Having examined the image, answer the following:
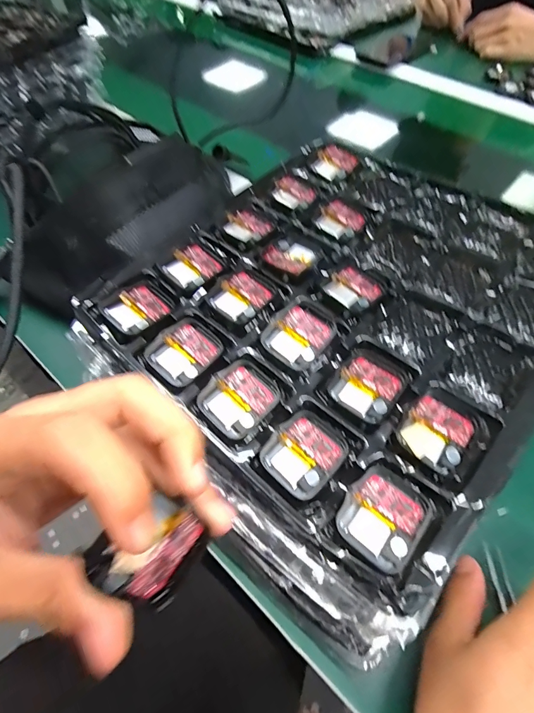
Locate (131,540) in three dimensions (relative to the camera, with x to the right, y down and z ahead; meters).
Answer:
(-0.041, 0.056, 0.114)

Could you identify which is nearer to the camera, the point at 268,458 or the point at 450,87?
the point at 268,458

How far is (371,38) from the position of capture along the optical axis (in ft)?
2.575

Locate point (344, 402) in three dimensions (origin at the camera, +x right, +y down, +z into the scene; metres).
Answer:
(0.046, 0.027, 0.224)

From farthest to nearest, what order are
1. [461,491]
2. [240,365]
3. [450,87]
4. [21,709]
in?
[450,87]
[21,709]
[240,365]
[461,491]

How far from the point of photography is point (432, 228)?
30.0cm

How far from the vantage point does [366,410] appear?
0.724ft

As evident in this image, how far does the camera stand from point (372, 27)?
776 mm

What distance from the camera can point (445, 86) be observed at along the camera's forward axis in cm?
64.2

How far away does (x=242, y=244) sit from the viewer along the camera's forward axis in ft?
0.933

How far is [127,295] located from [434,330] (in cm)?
20.9

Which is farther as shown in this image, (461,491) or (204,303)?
(204,303)

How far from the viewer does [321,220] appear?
0.308 metres

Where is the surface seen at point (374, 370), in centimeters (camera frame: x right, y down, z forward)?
(6.6, 0.8, 23.3)

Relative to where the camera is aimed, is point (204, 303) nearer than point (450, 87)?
Yes

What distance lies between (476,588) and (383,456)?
127 millimetres

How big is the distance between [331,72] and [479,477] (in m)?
0.858

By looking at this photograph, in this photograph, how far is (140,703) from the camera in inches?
13.04

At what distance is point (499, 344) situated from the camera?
24.1cm

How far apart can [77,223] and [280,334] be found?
0.831ft

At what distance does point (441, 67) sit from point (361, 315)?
78.5 cm

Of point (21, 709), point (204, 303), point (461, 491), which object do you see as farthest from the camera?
point (21, 709)

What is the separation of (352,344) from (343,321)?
0.017 m
